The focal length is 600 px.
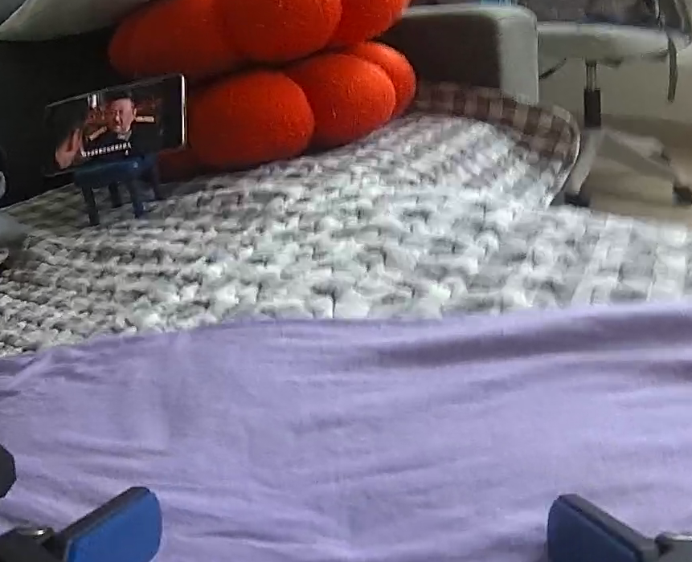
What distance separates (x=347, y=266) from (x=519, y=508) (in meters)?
0.19

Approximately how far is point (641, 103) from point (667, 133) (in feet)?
0.49

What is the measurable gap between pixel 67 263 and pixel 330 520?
0.40m

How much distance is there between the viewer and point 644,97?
1.97 m

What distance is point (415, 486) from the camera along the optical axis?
171mm

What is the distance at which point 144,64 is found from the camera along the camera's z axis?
2.049 feet

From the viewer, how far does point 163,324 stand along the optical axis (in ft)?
0.98

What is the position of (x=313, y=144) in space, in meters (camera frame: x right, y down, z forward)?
(-0.035, -0.148, 0.635)

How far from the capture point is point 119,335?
303mm

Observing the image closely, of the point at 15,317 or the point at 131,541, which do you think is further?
the point at 15,317

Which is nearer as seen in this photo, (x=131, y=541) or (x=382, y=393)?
(x=131, y=541)

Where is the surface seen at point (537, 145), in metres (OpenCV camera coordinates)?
(0.239, -0.175, 0.717)

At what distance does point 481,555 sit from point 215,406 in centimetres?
11.5

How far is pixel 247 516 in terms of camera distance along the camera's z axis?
0.549ft

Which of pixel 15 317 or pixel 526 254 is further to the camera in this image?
pixel 15 317

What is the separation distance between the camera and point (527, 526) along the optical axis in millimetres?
149

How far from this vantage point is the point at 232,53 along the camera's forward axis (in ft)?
1.98

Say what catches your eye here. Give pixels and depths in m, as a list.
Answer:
- office chair (603, 42): 1.227 m
- blue stand (117, 173): 0.535 m
